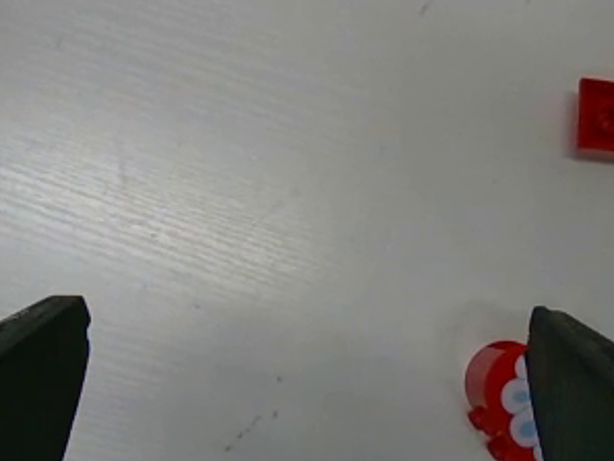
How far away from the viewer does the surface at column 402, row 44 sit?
Approx. 37.3 centimeters.
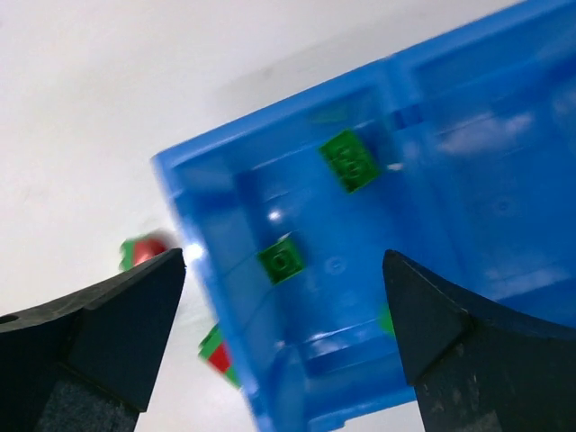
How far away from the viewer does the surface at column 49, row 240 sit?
Approx. 35.3 centimeters.
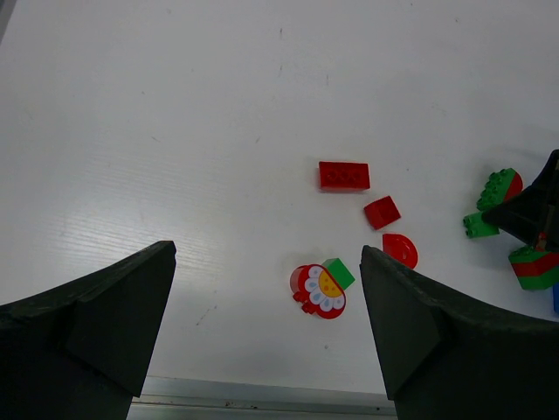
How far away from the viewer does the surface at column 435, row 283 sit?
Approx. 9.8 centimeters.
